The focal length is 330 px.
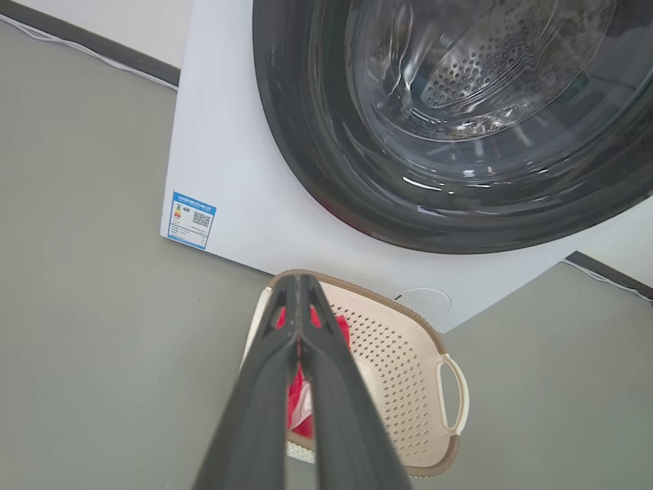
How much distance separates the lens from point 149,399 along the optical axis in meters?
0.45

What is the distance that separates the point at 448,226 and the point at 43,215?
2.276 ft

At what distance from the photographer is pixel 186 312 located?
56.3cm

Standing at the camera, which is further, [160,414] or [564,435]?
[564,435]

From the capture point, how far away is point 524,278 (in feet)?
1.97

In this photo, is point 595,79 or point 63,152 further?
point 63,152

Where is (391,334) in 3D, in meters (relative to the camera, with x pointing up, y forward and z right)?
(-0.155, 0.580, 0.111)

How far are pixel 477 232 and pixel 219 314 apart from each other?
1.467 feet

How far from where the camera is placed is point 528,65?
1.346ft

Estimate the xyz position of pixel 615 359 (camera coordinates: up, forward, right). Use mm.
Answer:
(-383, 1123, 962)

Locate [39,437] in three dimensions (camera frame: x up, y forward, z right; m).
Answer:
(-0.234, 0.360, -0.349)

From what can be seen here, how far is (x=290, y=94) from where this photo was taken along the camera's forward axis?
0.39m

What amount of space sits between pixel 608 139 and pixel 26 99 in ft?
3.64

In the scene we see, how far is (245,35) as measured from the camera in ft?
1.23

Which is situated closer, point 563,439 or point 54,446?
point 54,446

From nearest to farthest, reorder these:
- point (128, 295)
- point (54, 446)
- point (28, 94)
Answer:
1. point (54, 446)
2. point (128, 295)
3. point (28, 94)

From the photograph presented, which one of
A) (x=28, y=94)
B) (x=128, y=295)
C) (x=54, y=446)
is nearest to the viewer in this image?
(x=54, y=446)

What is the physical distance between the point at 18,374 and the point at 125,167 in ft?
1.62

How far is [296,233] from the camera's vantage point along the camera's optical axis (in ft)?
1.91

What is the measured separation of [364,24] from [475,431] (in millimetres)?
750

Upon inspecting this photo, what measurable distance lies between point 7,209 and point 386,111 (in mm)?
653

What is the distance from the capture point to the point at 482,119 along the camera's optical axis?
459 millimetres

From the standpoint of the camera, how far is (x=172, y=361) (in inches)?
19.58
